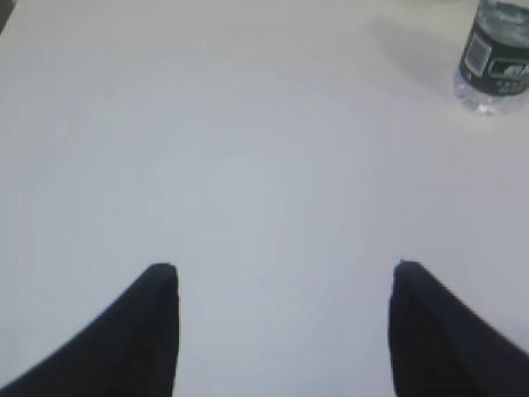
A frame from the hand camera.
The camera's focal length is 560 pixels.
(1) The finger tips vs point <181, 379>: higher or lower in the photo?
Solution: Higher
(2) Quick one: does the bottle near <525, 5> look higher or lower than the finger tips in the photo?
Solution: Higher
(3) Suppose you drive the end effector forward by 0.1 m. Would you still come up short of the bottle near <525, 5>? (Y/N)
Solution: Y
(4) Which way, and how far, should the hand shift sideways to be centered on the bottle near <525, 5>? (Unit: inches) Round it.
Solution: Right 6 in
